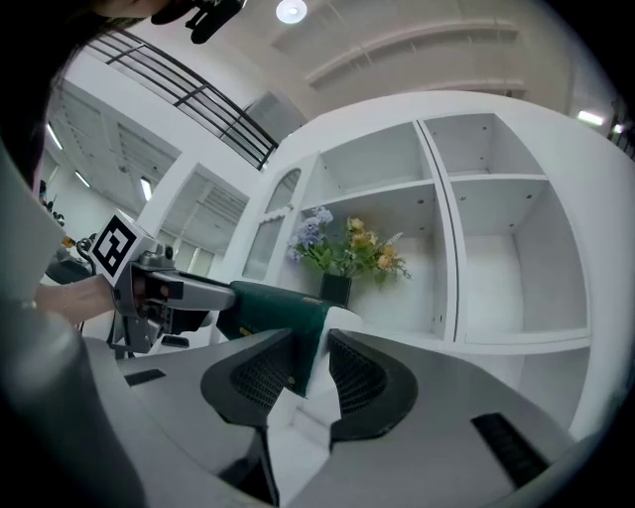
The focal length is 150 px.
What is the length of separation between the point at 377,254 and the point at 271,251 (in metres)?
0.333

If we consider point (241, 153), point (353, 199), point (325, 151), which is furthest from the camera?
point (241, 153)

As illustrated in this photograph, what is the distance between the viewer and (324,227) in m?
0.453

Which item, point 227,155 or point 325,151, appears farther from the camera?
point 227,155

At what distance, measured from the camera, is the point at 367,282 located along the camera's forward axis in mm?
497

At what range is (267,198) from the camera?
26.88 inches

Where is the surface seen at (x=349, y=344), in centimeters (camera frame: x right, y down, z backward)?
(2.1, 5.7, -8.4)

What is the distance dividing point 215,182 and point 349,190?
1.717 meters

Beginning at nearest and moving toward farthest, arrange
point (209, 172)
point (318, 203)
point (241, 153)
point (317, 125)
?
point (318, 203)
point (209, 172)
point (317, 125)
point (241, 153)

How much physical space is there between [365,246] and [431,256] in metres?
0.231

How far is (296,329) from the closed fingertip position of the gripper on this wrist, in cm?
1.0

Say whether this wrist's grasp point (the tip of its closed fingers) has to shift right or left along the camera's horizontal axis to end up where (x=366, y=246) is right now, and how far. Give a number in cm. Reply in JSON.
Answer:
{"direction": "right", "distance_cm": 14.1}

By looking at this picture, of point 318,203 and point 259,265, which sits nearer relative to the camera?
point 318,203

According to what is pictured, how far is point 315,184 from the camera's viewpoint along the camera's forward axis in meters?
0.556

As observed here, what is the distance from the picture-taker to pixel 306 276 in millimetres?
500

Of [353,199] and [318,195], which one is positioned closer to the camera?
[353,199]

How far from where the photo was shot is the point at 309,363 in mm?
101

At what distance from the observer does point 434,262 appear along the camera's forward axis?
0.380 m

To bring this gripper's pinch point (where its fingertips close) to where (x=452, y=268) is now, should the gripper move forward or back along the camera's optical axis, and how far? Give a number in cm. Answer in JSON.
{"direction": "forward", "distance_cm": 8.4}

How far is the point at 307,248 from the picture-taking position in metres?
0.415

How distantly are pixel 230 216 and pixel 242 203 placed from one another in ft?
2.553

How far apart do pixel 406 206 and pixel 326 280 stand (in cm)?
30.3

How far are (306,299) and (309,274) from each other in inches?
15.66

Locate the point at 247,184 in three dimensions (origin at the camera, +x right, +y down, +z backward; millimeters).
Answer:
(-881, -896, -1720)

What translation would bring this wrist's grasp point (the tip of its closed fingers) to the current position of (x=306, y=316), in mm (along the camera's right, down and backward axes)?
(-1, -6, -1)

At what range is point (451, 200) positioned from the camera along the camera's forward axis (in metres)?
0.222

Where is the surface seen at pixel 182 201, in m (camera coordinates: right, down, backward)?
(-2.583, -1.002, -2.224)
